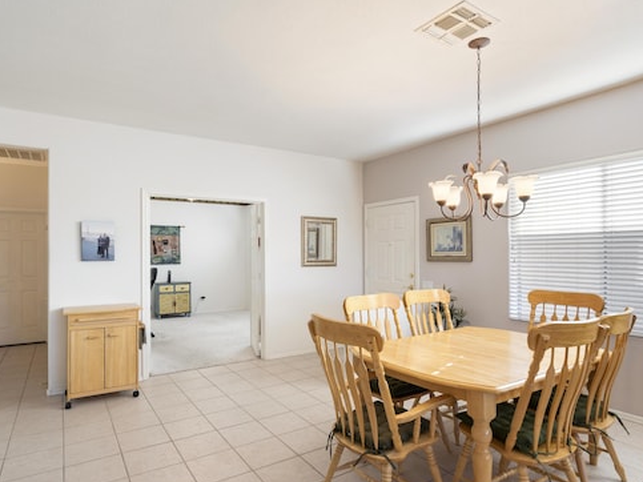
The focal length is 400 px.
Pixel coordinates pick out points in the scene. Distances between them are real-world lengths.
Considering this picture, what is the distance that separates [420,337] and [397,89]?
1997 millimetres

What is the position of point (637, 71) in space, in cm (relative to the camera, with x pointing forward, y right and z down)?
(306, 233, -125)

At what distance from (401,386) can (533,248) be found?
220 centimetres

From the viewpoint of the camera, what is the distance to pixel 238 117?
12.9 ft

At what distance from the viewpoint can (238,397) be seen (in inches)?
145

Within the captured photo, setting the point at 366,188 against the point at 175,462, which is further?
the point at 366,188

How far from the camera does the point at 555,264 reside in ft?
12.4

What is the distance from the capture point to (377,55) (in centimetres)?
273

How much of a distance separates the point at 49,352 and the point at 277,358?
251 cm

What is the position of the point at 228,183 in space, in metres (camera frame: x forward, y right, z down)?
(4.78, -1.14, -0.70)

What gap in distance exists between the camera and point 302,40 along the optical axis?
2521 mm

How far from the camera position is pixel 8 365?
4.56 metres

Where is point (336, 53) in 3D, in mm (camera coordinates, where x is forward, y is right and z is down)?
(2703, 94, -1264)

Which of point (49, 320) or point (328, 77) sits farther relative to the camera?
point (49, 320)

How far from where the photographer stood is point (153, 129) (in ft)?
14.0

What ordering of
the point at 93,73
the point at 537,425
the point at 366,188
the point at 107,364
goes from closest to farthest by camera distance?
the point at 537,425, the point at 93,73, the point at 107,364, the point at 366,188

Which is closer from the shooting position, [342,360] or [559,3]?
[559,3]

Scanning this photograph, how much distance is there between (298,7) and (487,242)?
3109 millimetres

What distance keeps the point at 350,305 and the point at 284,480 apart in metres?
1.16

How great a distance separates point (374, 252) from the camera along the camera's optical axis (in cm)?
572

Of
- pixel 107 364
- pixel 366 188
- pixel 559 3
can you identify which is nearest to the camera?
pixel 559 3

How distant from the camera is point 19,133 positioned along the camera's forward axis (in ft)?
11.8

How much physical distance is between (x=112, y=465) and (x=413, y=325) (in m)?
2.28
